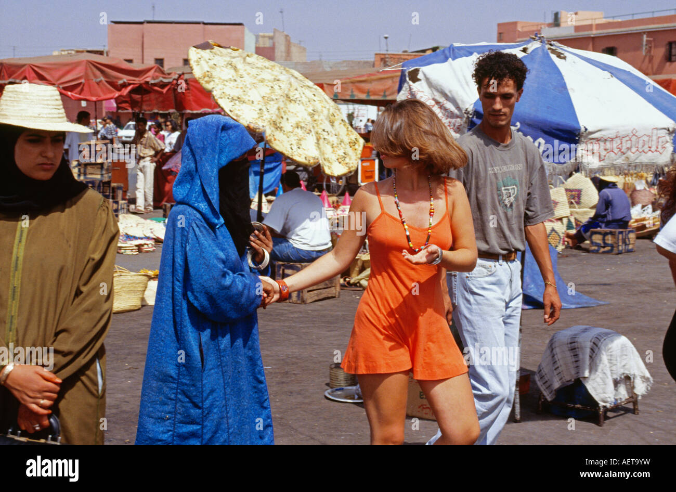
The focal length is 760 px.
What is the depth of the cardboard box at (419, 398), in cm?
541.0
